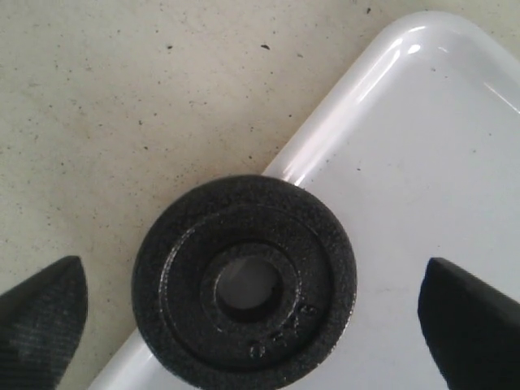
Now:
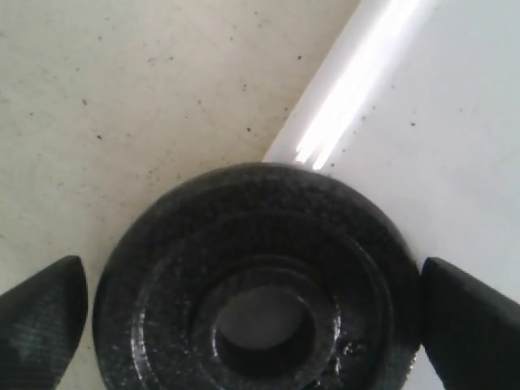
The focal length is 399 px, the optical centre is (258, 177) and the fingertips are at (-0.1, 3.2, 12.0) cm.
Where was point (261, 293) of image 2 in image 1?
[250, 262]
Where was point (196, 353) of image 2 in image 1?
[201, 297]
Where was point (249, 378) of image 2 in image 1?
[235, 320]
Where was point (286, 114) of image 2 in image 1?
[277, 150]
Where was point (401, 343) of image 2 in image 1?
[340, 309]
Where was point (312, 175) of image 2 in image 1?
[293, 186]
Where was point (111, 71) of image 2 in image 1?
[162, 105]
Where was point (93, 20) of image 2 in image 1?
[156, 70]
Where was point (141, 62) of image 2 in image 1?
[184, 103]
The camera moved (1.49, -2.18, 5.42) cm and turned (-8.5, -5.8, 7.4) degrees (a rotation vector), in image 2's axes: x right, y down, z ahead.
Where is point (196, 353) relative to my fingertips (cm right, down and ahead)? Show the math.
Match in image 1: (201, 297)
Lens distortion: small
Without the rotation = (201, 297) rotated by (8.5, 5.8, -7.4) degrees = (254, 238)
Shift in y = 238 - 353 = -115 px
Pixels from centre = 238 - 177 = 61 px
Depth = (focal length * move down - pixels from centre * move ahead) / shift = (399 * (-2.18) - 61 * 5.42) / (-115) = (-869.82 - 330.62) / (-115) = -1200.44 / (-115) = 10.4 cm
Right of the camera = (x - centre x) * depth / focal length = (196 - 258) * 10.4 / 399 = -1.6 cm
Down from the camera = (y - centre y) * depth / focal length = (353 - 177) * 10.4 / 399 = 4.6 cm
Offset = (right, down, depth) - fingertips = (-1.6, 4.6, 10.4) - (-0.1, 3.2, 12.0) = (-1.5, 1.4, -1.6) cm
Between the fingers? yes
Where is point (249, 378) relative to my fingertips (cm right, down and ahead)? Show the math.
Match in image 1: (235, 320)
Lens distortion: small
Without the rotation = (235, 320) rotated by (8.5, 5.8, -7.4) degrees = (290, 256)
Shift in y = 256 - 378 = -122 px
Pixels from centre = 256 - 177 = 79 px
Depth = (focal length * move down - pixels from centre * move ahead) / shift = (399 * (-2.18) - 79 * 5.42) / (-122) = (-869.82 - 428.18) / (-122) = -1298 / (-122) = 10.6 cm
Right of the camera = (x - centre x) * depth / focal length = (249 - 258) * 10.6 / 399 = -0.2 cm
Down from the camera = (y - centre y) * depth / focal length = (378 - 177) * 10.6 / 399 = 5.3 cm
Offset = (right, down, depth) - fingertips = (-0.2, 5.3, 10.6) - (-0.1, 3.2, 12.0) = (-0.1, 2.1, -1.4) cm
Between the fingers? maybe
